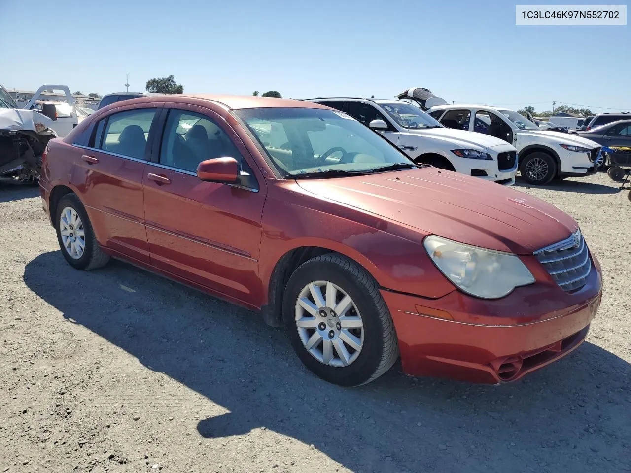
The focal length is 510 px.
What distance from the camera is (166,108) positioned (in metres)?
4.05

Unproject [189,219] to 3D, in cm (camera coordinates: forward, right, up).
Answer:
(365, -90, 12)

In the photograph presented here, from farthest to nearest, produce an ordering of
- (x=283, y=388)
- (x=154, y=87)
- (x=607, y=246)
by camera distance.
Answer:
(x=154, y=87), (x=607, y=246), (x=283, y=388)

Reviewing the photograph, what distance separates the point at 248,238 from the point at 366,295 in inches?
37.1

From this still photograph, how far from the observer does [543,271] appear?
2732 mm

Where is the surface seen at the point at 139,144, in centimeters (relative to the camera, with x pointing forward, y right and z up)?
(416, -143, 75)

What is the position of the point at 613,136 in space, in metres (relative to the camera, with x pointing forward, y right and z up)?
(14.66, 8.55, 2.87)

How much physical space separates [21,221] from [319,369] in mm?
5630

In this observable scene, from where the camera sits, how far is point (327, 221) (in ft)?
9.72

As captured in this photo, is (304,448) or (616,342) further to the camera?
(616,342)

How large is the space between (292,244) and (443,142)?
626cm

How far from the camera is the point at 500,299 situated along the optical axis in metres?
2.58

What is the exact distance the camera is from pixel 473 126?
1229cm

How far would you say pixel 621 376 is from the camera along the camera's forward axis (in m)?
3.29

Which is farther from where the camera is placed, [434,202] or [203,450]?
[434,202]

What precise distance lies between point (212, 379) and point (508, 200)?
2249mm

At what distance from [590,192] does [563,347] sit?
9.58 m

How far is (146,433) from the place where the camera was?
2.66 meters

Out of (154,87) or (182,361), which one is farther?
(154,87)

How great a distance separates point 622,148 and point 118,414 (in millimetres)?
12148

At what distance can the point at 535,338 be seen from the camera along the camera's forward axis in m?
2.64

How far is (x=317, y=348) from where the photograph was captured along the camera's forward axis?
10.4 feet

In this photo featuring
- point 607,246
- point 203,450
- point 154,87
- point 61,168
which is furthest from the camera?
point 154,87
